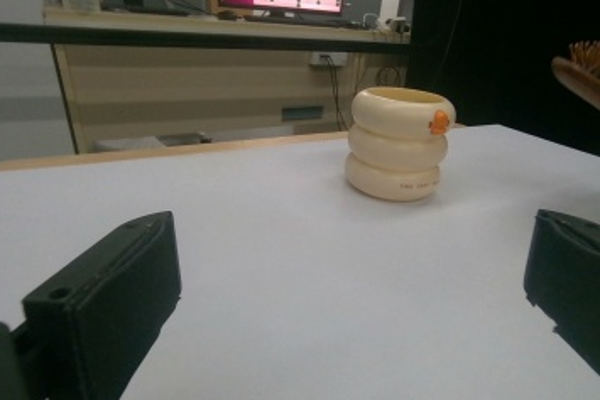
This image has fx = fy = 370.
To fit around the cup near (404,117), the fingers should spread 9.8cm.
